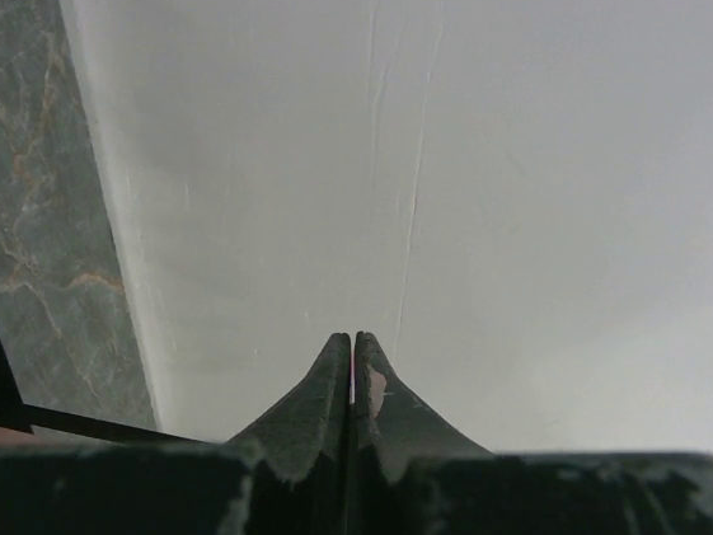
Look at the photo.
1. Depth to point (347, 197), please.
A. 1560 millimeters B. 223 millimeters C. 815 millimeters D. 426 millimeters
D. 426 millimeters
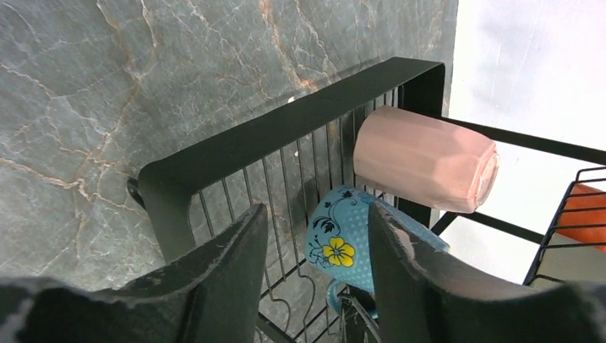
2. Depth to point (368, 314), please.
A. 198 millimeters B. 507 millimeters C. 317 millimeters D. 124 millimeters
C. 317 millimeters
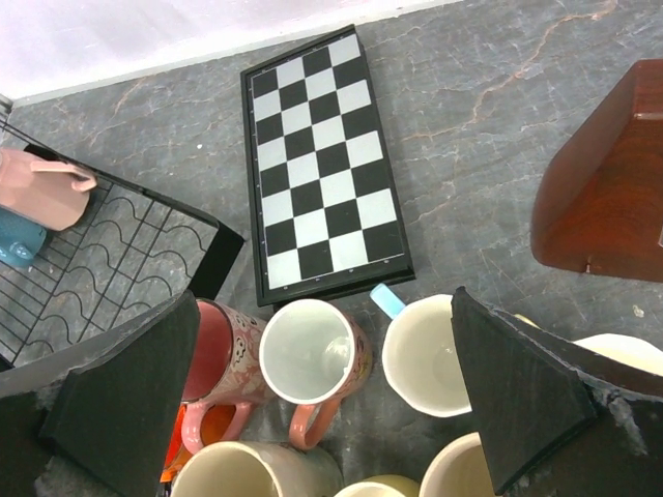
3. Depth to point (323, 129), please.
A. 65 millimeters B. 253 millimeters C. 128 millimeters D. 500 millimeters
D. 500 millimeters
